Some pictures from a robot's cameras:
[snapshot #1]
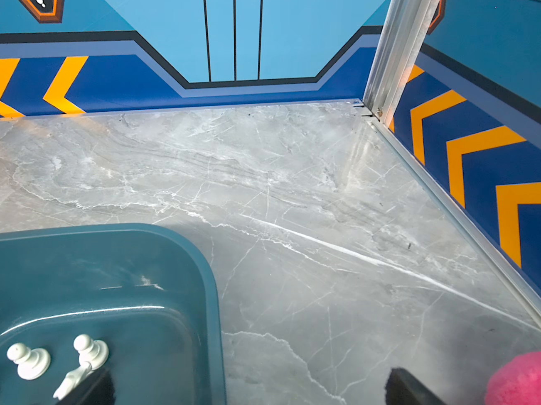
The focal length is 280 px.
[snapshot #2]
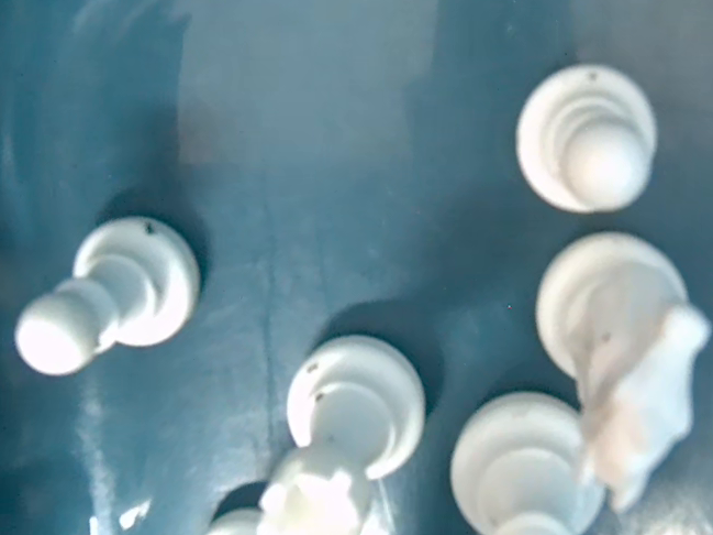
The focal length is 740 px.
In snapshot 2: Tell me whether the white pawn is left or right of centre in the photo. left
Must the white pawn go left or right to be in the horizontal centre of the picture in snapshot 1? right
